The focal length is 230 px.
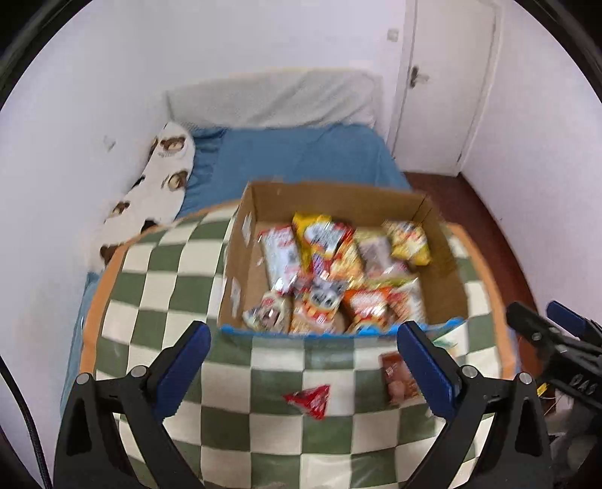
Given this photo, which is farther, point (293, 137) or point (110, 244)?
point (293, 137)

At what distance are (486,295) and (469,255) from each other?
116 mm

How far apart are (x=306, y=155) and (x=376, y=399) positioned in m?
1.270

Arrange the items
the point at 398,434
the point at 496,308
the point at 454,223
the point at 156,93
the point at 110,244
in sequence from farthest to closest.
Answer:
the point at 454,223
the point at 156,93
the point at 110,244
the point at 496,308
the point at 398,434

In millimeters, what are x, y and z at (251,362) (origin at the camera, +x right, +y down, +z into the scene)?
(-78, 164, 318)

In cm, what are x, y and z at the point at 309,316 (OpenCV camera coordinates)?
(1.0, 8.9, 32.9)

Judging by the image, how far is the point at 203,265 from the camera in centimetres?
39.5

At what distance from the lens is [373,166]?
1181 millimetres

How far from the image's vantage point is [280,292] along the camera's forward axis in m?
0.363

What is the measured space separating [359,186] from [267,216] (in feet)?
0.604

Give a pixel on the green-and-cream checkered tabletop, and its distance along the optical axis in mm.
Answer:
[162, 286], 372 mm

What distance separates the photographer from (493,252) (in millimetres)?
1452

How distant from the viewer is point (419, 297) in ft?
1.285

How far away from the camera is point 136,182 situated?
1.014 metres

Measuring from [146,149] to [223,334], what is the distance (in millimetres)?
1436

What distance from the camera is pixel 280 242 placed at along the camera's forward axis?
16.54 inches

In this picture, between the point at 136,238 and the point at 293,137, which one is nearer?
the point at 136,238

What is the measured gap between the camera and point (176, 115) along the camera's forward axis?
1.344 m
